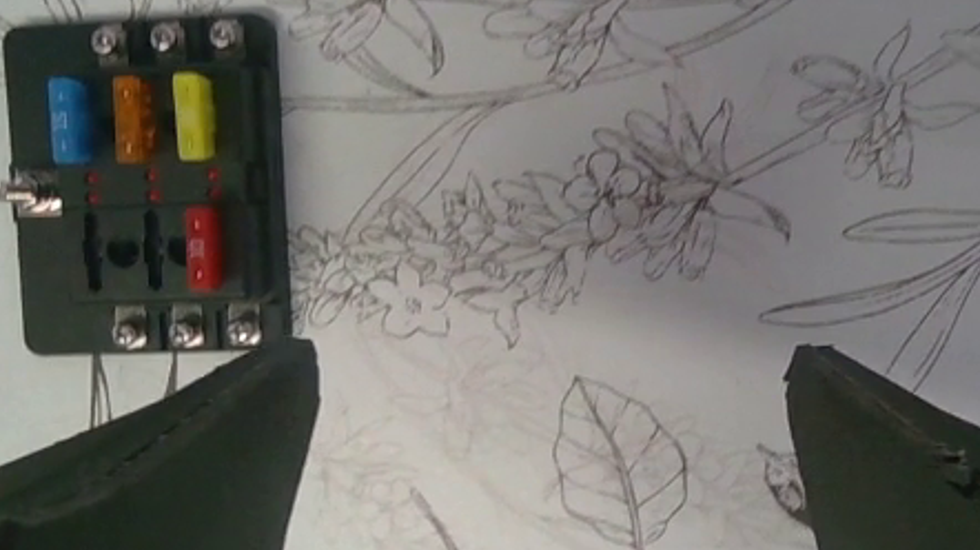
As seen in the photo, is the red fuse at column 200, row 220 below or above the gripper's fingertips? Above.
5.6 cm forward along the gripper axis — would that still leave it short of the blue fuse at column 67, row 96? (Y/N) Y.
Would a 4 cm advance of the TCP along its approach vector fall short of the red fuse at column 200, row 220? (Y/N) Y.
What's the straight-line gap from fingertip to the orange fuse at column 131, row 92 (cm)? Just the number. 11.9
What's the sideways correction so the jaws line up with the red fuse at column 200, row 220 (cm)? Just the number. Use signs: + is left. +7.8
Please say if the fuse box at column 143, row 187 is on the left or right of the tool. left
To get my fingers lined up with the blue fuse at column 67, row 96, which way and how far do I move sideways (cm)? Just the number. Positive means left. +10.8
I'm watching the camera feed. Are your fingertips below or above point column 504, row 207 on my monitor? Below.
